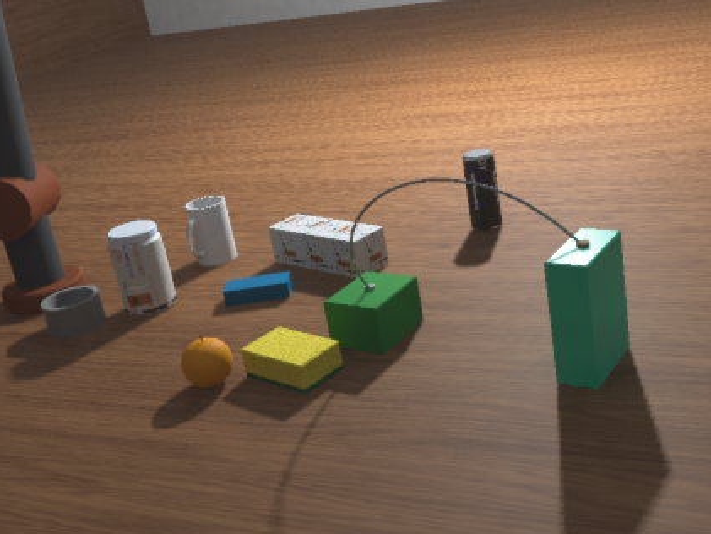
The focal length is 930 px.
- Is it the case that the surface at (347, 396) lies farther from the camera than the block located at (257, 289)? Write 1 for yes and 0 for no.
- 0
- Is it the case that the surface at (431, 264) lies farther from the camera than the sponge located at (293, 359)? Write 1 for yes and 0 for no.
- 1
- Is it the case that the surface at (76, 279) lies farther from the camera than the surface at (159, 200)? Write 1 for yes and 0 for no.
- 0
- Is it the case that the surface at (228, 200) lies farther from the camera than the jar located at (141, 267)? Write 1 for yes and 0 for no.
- 1
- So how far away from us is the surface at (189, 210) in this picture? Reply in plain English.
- Seen from the camera, the surface at (189, 210) lies at a depth of 1.64 m.
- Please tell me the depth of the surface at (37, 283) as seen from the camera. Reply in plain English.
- Measured from the camera, the surface at (37, 283) is 1.61 m away.
